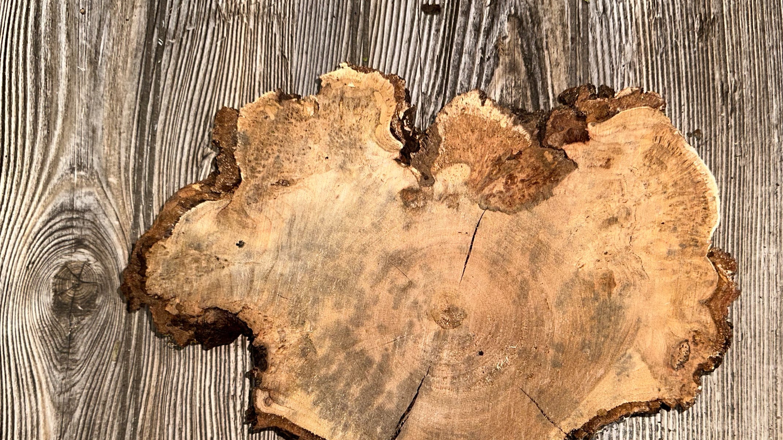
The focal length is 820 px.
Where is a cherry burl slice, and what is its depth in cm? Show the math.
Position in the image: (446, 272)
Endpoints: (131, 259), (736, 288)
Span in the image = sqrt((736 - 131)**2 + (288 - 259)**2) = 606 px
Actual span ~ 37.0 cm
Distance from the camera = focal length * actual span / span in the image = 820 * 37.0 / 606 = 50.1 cm
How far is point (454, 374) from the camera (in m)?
0.494
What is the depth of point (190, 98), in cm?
58.6
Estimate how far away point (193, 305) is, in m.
0.506
